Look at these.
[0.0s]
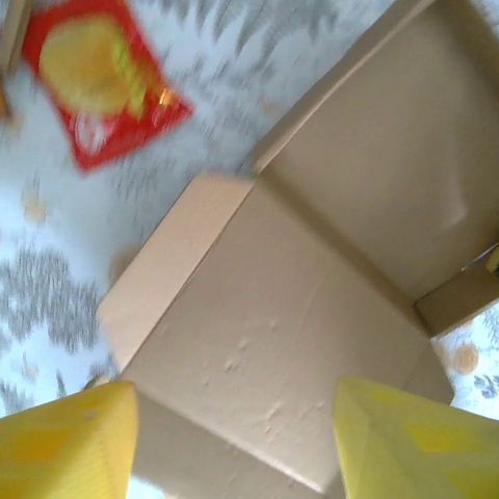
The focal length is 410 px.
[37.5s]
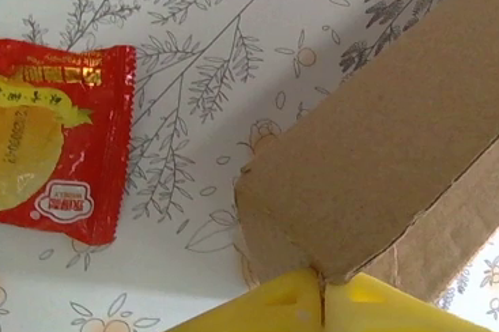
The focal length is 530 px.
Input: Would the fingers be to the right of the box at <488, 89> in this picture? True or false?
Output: False.
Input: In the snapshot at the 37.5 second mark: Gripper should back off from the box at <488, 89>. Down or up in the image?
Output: Down.
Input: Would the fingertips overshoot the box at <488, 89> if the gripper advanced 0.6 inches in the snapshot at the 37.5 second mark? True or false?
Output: False.
